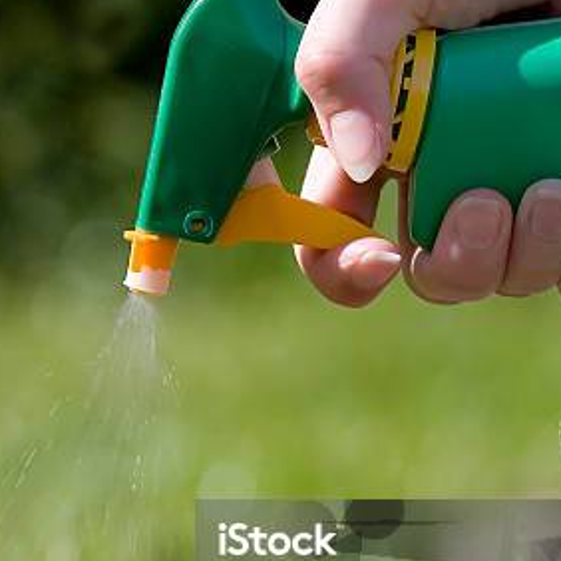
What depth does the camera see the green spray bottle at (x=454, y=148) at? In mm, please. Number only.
759
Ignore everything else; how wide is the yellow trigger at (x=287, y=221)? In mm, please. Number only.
12
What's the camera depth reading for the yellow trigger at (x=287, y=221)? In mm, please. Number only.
775
